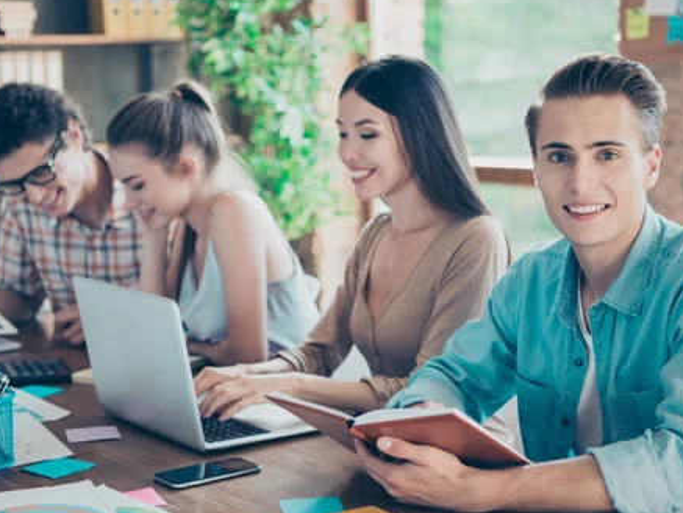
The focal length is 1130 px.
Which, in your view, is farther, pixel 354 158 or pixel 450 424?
pixel 354 158

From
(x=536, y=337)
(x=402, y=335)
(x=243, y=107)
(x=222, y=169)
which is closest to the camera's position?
(x=536, y=337)

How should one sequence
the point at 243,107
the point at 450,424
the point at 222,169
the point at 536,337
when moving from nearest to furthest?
1. the point at 450,424
2. the point at 536,337
3. the point at 222,169
4. the point at 243,107

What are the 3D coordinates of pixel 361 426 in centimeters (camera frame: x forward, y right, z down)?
(146, 3, 22)

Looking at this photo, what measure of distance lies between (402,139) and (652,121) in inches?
24.3

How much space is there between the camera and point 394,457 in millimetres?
1489

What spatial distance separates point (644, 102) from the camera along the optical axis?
5.26 ft

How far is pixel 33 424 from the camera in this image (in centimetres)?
191

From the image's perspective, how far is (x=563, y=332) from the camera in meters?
1.69

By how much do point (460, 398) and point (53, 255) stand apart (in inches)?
60.6

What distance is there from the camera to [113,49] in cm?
483

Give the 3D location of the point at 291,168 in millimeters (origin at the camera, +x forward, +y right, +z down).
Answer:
(4368, -194, -343)

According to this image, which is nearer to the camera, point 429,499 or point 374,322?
point 429,499

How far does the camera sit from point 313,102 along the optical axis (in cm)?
464

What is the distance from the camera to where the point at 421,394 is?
5.61ft

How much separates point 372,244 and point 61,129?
0.95 metres

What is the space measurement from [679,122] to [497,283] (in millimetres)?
1756

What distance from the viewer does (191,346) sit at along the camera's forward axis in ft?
8.08

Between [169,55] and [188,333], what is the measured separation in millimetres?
2693

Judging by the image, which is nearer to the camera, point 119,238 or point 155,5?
point 119,238

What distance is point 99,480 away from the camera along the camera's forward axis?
162 cm

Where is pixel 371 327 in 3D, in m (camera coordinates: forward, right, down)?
(2.21, 0.06, 0.14)

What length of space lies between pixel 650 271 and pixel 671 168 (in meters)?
1.89
